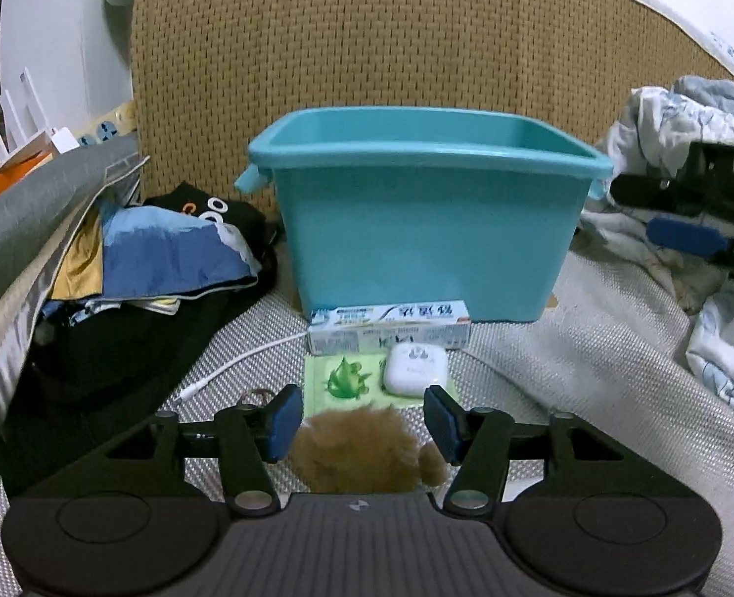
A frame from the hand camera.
Between the point at (570, 326) and the point at (103, 59), which is further from where the shot was taken?
A. the point at (570, 326)
B. the point at (103, 59)
=> B.
Judging from the image, how far is the point at (366, 93) from the point at (431, 279)?
A. 1.331 meters
B. 0.615 meters
C. 0.131 meters
D. 0.284 meters
=> D.
Report the depth value at the point at (366, 93).
A. 0.633 meters
B. 0.416 meters
=> B.
is the camera less than 0.17 meters away from the point at (431, 279)
A. No
B. Yes
=> A.
What's the range from the camera to the point at (56, 216)?
A. 0.900 meters
B. 0.264 meters
C. 0.487 meters
=> B.
Guess how far the point at (156, 138) is from the lens.
A. 0.744 meters
B. 0.424 meters
=> B.
Tell me the distance from the camera to the point at (433, 348).
A. 0.252 meters
B. 0.434 meters
=> A.
